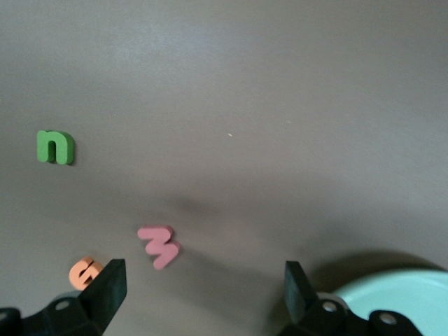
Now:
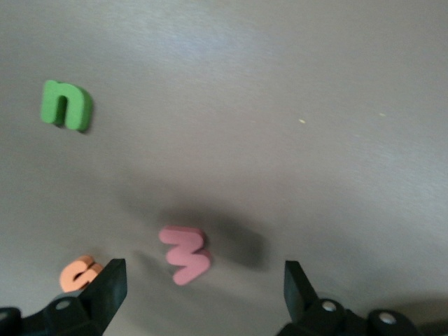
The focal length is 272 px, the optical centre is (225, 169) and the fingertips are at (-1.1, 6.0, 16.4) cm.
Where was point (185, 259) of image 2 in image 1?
[159, 249]
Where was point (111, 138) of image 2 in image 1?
[92, 166]
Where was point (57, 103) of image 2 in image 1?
[48, 146]
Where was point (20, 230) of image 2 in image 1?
[33, 244]
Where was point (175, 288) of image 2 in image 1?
[155, 273]
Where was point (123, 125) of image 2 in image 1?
[99, 155]
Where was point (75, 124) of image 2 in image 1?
[64, 160]
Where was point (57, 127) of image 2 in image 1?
[51, 164]
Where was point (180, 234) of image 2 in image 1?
[153, 231]
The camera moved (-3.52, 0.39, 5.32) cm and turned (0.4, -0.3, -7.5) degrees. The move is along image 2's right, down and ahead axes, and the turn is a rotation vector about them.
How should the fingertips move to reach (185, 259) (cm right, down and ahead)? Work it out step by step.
In image 1: (159, 249)
Lens distortion: small
Without the rotation = (159, 249) rotated by (-0.4, 0.3, 7.5) degrees = (150, 242)
Disparity in x = 150 - 185 = -35 px
Pixels from centre = 150 - 225 = -75 px
Depth = (focal length * move right - pixels from centre * move ahead) / disparity = (272 * (-3.52) - (-75) * 5.32) / (-35) = (-957.44 - (-399)) / (-35) = -558.44 / (-35) = 16.0 cm
Right of the camera = (x - centre x) * depth / focal length = (185 - 225) * 16.0 / 272 = -2.4 cm
Down from the camera = (y - centre y) * depth / focal length = (259 - 169) * 16.0 / 272 = 5.3 cm
Offset = (right, down, depth) - fingertips = (-2.4, 5.3, 16.0) - (-1.1, 6.0, 16.4) = (-1.3, -0.7, -0.4) cm
Is that point where the fingertips would close? yes
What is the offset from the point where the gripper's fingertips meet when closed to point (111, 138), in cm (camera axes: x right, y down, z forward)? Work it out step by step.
In image 1: (92, 166)
Lens distortion: small
Without the rotation = (92, 166) rotated by (-0.4, 0.3, 7.5) degrees = (95, 151)
Disparity in x = 95 - 111 = -16 px
Pixels from centre = 95 - 225 = -130 px
Depth = (focal length * move right - pixels from centre * move ahead) / disparity = (272 * (-3.52) - (-130) * 5.32) / (-16) = (-957.44 - (-691.6)) / (-16) = -265.84 / (-16) = 16.6 cm
Right of the camera = (x - centre x) * depth / focal length = (111 - 225) * 16.6 / 272 = -7.0 cm
Down from the camera = (y - centre y) * depth / focal length = (138 - 169) * 16.6 / 272 = -1.9 cm
Offset = (right, down, depth) - fingertips = (-7.0, -1.9, 16.6) - (-1.1, 6.0, 16.4) = (-5.9, -7.9, 0.2) cm
Is that point where the fingertips would close? no
